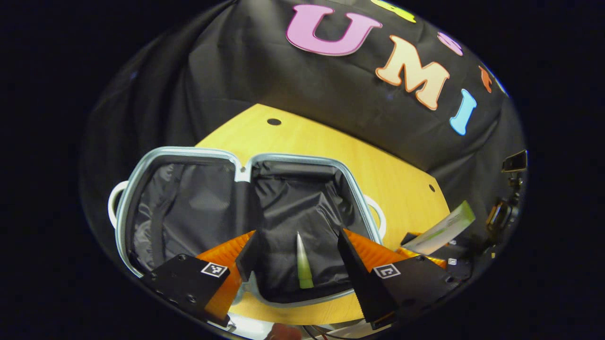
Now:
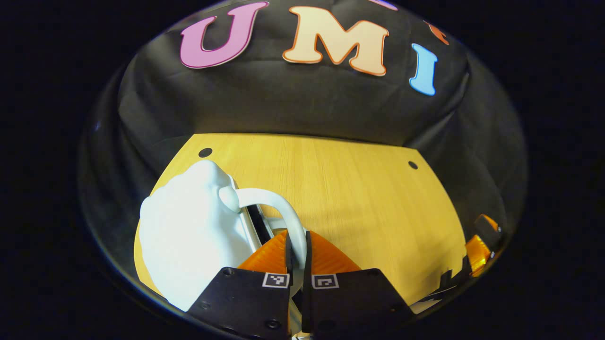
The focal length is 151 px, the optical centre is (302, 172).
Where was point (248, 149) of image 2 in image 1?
[315, 134]
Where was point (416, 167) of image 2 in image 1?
[433, 190]
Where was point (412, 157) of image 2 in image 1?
[432, 182]
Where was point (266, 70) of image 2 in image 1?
[358, 75]
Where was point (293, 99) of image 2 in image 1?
[367, 107]
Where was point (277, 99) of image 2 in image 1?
[355, 102]
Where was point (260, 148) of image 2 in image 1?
[325, 136]
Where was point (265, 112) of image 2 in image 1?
[340, 108]
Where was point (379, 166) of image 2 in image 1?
[408, 179]
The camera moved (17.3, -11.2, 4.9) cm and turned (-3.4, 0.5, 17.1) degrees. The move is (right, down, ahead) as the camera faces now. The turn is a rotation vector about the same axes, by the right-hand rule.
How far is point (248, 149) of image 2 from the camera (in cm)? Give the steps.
Same point in image 1: (315, 134)
Lens distortion: too large to triangulate
Estimated depth ≈ 48.6 cm
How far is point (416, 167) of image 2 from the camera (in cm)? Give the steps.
Same point in image 1: (433, 190)
Lens distortion: too large to triangulate
Estimated depth ≈ 54.8 cm
